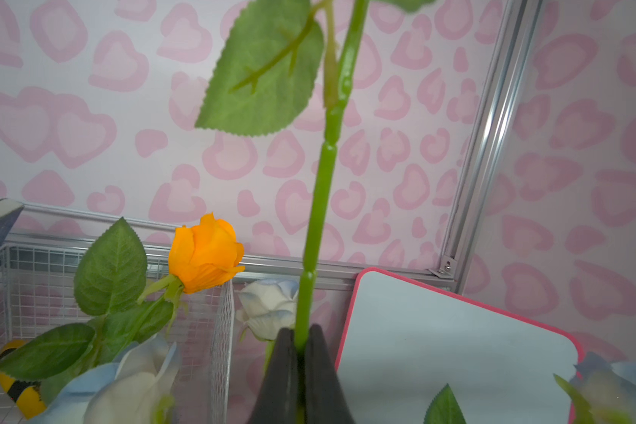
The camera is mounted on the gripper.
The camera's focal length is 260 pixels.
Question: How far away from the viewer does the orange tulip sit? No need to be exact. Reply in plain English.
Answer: Roughly 21 cm from the viewpoint.

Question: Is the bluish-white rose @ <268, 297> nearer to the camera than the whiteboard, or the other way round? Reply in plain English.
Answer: Going with the bluish-white rose.

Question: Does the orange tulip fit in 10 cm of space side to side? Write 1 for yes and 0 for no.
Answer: 1

